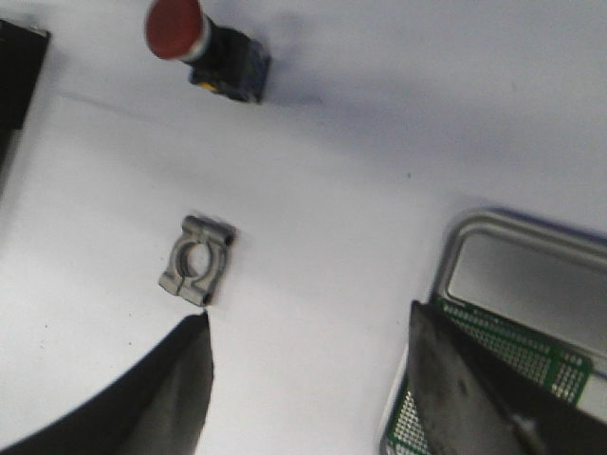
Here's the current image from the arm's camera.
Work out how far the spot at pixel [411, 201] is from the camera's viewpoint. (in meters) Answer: 0.261 m
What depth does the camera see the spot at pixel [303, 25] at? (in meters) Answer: 0.303 m
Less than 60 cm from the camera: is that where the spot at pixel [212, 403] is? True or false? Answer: true
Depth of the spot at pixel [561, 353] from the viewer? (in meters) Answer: 0.219 m
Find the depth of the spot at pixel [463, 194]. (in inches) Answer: 9.8 in
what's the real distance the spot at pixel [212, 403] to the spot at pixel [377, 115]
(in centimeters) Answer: 20.7 cm
